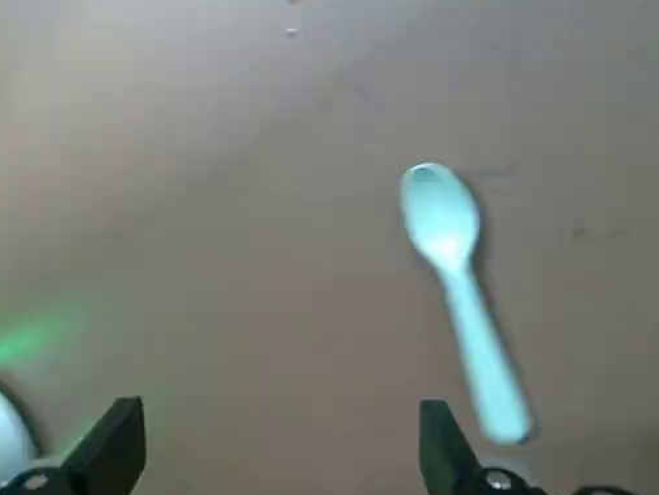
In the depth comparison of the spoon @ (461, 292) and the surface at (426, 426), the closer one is the surface at (426, 426).
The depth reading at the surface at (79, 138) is 0.368 m.
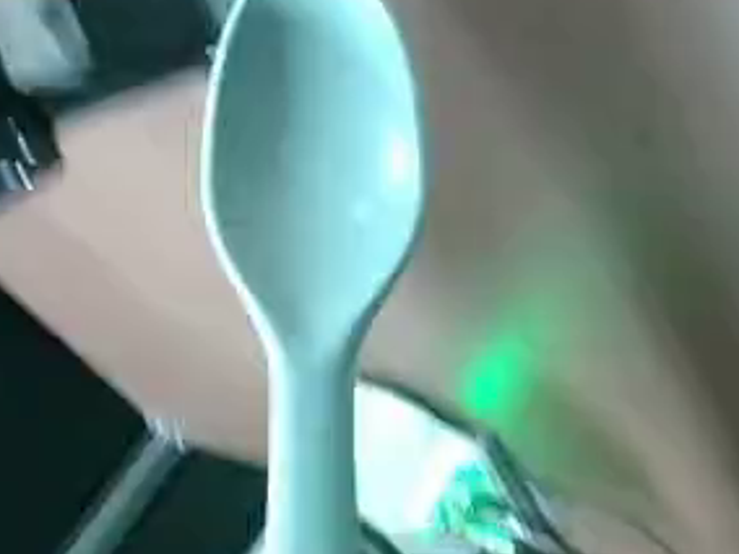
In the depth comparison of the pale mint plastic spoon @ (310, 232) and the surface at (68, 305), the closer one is the pale mint plastic spoon @ (310, 232).
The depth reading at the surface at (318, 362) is 0.162 m.
